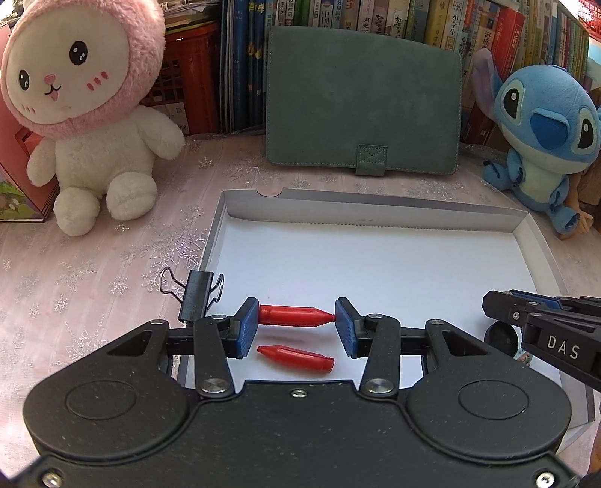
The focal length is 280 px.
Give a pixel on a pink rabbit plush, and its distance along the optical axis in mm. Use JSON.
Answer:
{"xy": [86, 113], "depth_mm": 158}

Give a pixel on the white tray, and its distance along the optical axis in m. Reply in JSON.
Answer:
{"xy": [376, 210], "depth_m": 0.224}

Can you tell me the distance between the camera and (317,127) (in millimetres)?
260

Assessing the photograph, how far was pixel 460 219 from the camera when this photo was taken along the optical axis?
0.23 meters

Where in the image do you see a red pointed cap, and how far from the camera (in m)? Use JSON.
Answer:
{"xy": [295, 315], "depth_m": 0.162}

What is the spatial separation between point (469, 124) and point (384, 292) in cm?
29.5

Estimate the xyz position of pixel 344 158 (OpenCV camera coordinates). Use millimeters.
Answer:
(46, -79, 274)

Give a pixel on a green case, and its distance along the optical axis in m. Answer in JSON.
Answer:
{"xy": [363, 113], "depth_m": 0.256}

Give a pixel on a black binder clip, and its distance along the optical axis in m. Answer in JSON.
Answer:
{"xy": [197, 297], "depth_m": 0.150}

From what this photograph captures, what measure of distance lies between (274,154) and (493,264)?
0.24 meters

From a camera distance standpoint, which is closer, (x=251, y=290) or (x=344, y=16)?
(x=251, y=290)

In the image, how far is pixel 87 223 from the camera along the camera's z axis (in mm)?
206

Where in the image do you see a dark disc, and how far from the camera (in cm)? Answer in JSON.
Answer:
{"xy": [502, 339], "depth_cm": 16.2}

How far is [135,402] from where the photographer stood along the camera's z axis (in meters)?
0.05

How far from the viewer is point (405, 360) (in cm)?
16.2

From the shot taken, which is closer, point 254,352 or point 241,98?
point 254,352

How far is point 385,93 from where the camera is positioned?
0.814 feet

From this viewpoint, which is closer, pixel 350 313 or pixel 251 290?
pixel 350 313

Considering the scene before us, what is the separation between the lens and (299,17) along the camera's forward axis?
237 mm

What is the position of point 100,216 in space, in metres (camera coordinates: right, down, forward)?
(-0.195, -0.020, 0.224)

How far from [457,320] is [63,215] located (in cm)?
34.6

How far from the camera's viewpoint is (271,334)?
17.2cm

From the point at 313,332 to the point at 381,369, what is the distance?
11.2 centimetres
